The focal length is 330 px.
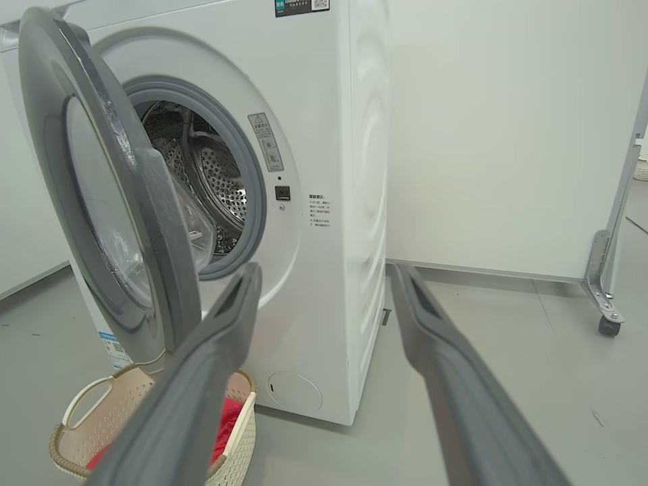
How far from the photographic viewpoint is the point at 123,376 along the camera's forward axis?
53.8 centimetres

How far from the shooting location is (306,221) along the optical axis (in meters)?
0.43

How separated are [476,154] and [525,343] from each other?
470 mm

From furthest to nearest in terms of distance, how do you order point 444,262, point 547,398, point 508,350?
point 444,262
point 508,350
point 547,398

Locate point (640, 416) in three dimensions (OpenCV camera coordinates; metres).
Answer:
(0.565, 0.308, 0.560)

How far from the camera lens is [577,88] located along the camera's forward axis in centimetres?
73.2

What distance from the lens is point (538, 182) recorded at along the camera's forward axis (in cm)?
82.1

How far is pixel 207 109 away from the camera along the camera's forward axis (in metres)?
0.44

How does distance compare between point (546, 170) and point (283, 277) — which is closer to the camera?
point (283, 277)

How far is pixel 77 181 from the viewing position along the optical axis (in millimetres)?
496

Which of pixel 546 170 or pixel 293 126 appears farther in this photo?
pixel 546 170

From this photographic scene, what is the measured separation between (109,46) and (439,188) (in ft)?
2.49

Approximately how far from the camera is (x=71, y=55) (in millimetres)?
258

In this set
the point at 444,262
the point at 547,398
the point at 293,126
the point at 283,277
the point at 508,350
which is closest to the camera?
the point at 293,126

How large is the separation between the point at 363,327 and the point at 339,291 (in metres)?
0.18

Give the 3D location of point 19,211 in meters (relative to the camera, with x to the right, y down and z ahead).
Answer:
(-0.957, -0.101, 1.001)

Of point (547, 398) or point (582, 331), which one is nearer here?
point (547, 398)

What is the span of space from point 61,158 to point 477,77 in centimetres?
83.2

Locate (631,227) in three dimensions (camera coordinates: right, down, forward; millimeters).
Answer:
(1320, -69, 1436)

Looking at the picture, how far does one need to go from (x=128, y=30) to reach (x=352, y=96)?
29.1 centimetres

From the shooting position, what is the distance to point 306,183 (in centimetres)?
41.7

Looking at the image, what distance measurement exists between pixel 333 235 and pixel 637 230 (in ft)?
5.42

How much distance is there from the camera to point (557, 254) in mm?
872
